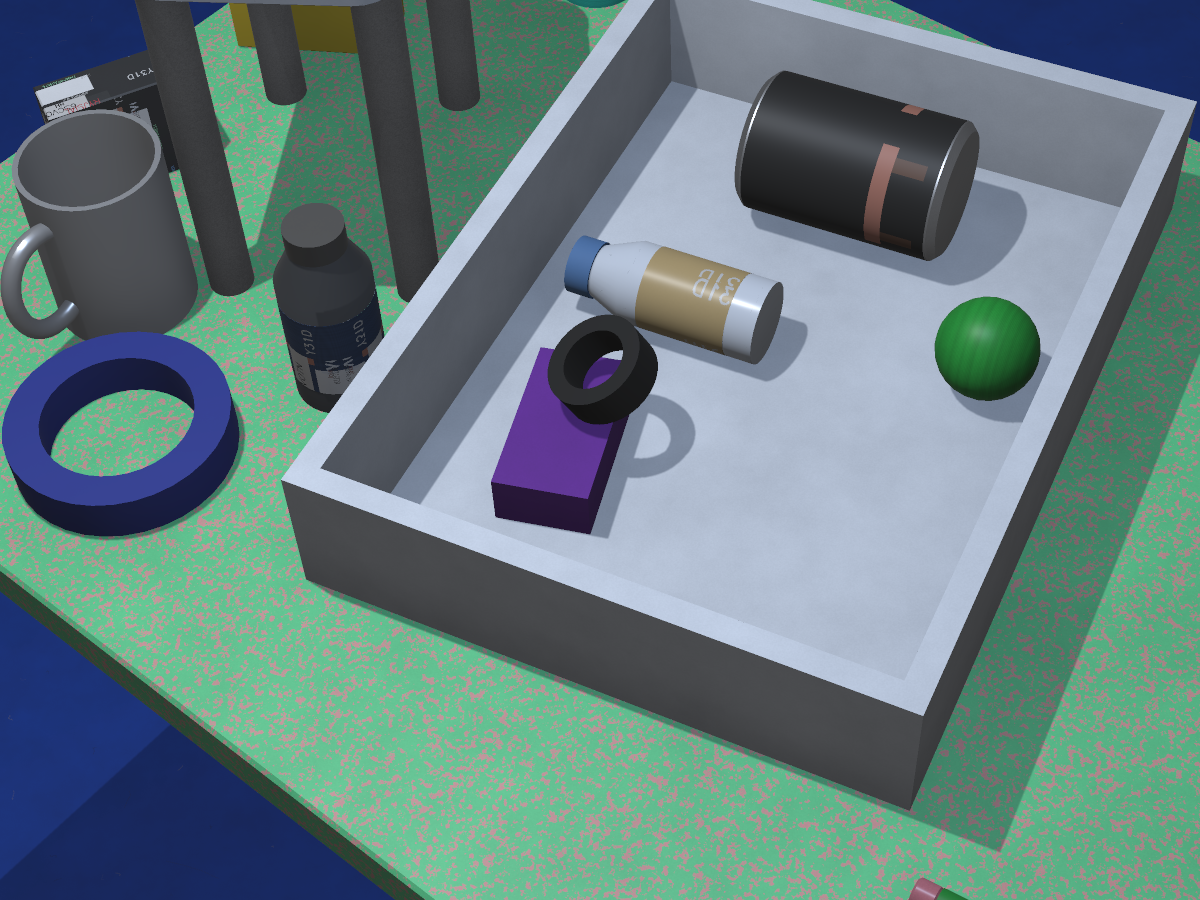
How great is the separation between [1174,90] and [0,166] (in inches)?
58.92

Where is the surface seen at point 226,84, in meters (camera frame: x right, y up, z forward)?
(-0.216, 0.212, 1.215)

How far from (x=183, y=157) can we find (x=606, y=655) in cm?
33.5

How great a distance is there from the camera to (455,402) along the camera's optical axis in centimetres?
104.8

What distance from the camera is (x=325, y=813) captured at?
2.970 ft

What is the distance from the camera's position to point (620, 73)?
1.12 meters

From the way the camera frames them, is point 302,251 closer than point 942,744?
No

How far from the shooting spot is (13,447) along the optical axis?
1014 millimetres

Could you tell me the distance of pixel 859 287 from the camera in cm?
108.7

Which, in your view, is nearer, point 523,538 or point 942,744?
point 942,744

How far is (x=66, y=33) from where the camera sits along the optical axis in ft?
8.00

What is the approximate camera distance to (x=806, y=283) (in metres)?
1.09

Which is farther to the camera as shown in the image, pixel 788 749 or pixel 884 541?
pixel 884 541

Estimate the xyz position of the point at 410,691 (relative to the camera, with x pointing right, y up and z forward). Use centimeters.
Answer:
(-8.5, -10.9, 94.3)

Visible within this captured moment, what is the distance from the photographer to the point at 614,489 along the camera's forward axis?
39.71 inches

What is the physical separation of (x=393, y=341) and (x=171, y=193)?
0.534ft

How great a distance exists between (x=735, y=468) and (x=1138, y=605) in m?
0.20
